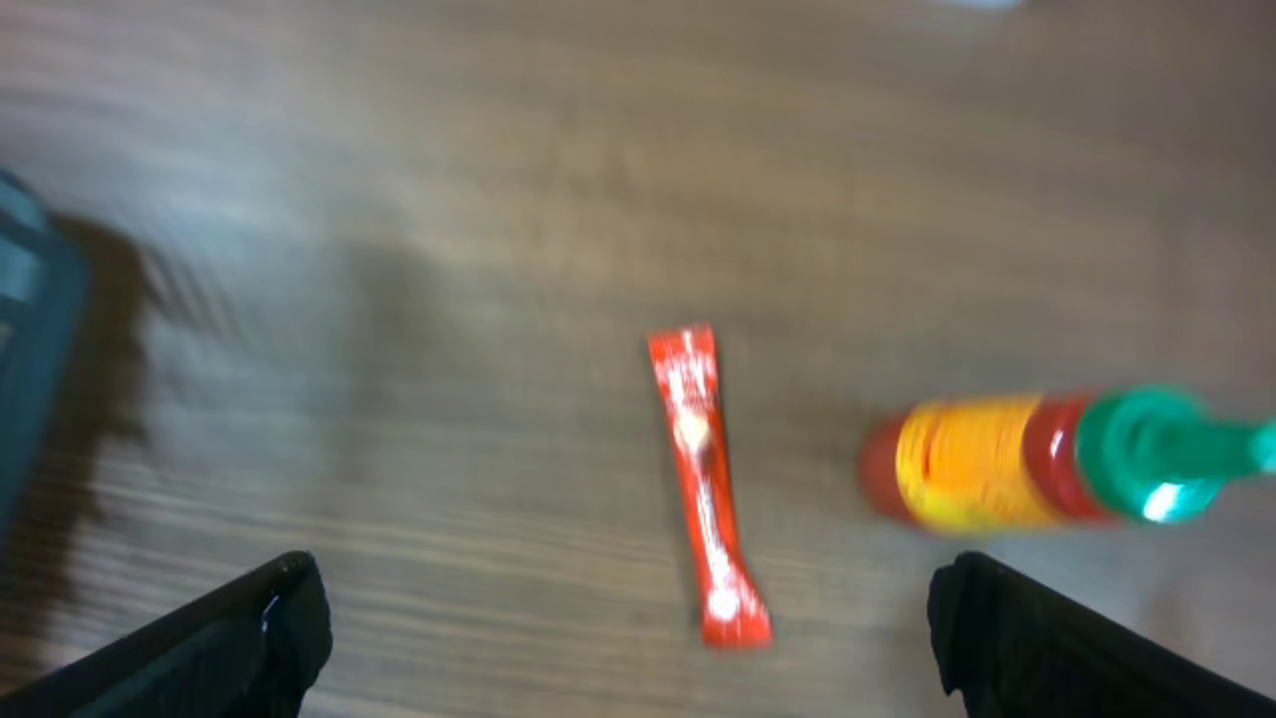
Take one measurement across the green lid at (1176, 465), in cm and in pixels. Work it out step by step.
Real size ≈ 3.9 cm
Edges: (1176, 391), (1176, 521)
Size in pixels = 521 - 391 = 130 px
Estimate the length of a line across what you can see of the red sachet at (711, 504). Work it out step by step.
Real size ≈ 15.7 cm
Edges: (678, 331), (739, 646)
Size in pixels = sqrt((739 - 678)^2 + (646 - 331)^2) = 321 px
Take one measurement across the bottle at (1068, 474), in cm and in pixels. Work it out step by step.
Real size ≈ 4.3 cm
Edges: (1065, 395), (1070, 522)
Size in pixels = sqrt((1070 - 1065)^2 + (522 - 395)^2) = 127 px
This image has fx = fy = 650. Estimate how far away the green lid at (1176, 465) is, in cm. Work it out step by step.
Depth = focal length * real size / size in pixels = 650 * 3.9 / 130 = 19.5 cm
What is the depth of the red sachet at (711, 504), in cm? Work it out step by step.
Depth = focal length * real size / size in pixels = 650 * 15.7 / 321 = 31.8 cm
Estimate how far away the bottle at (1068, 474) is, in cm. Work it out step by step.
Depth = focal length * real size / size in pixels = 650 * 4.3 / 127 = 22.0 cm
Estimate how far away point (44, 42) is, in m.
0.340
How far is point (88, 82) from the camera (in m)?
0.338
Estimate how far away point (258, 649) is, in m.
0.081
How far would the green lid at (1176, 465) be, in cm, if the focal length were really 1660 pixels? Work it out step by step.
Depth = focal length * real size / size in pixels = 1660 * 3.9 / 130 = 49.8 cm
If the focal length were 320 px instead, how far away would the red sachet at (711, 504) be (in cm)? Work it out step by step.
Depth = focal length * real size / size in pixels = 320 * 15.7 / 321 = 15.7 cm
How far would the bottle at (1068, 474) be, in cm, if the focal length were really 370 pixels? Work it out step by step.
Depth = focal length * real size / size in pixels = 370 * 4.3 / 127 = 12.5 cm
